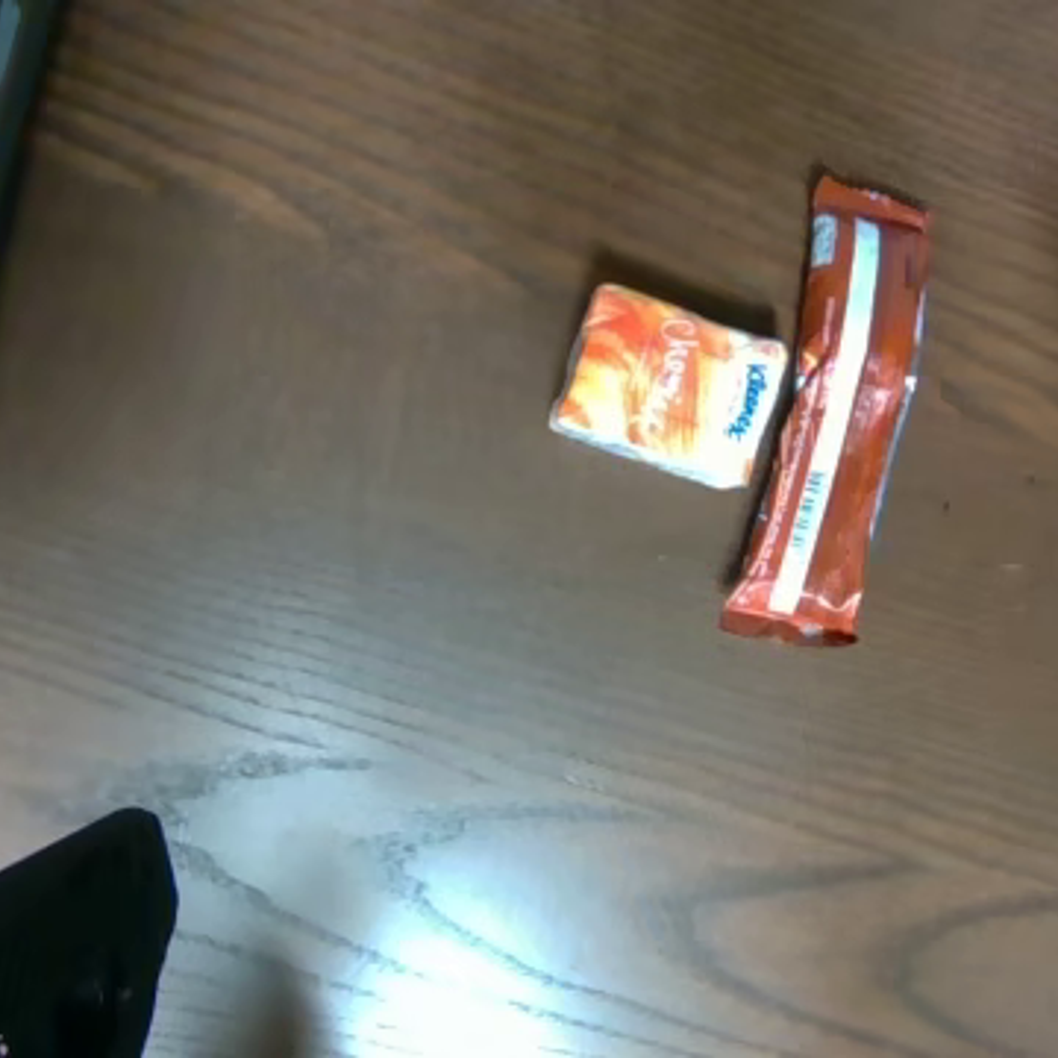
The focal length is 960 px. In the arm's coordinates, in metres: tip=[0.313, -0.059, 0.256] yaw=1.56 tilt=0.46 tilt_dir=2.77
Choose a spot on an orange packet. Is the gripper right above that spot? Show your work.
Orange packet: at (797, 592)
Going straight down, the gripper lands at: (492, 599)
Offset right in the picture ≈ 0.109 m
Offset up in the picture ≈ 0.005 m
Picture right, in the arm's axes = (cos(yaw), sin(yaw)) = (cos(1.56), sin(1.56)) = (0.011, 1.000)
Picture up, in the arm's axes = (-sin(yaw), cos(yaw)) = (-1.000, 0.011)
Move = offset right × picture right + offset up × picture up = 0.109 × (0.011, 1.000) + 0.005 × (-1.000, 0.011) = (-0.004, 0.109) m
Target = tip + move = (0.313, -0.059) + (-0.004, 0.109) = (0.309, 0.050) m
Distance to move = √((-0.004)² + 0.109²) = 0.109 m
Lined up (within 0.02 m)? 0.109 ≥ 0.02, so no
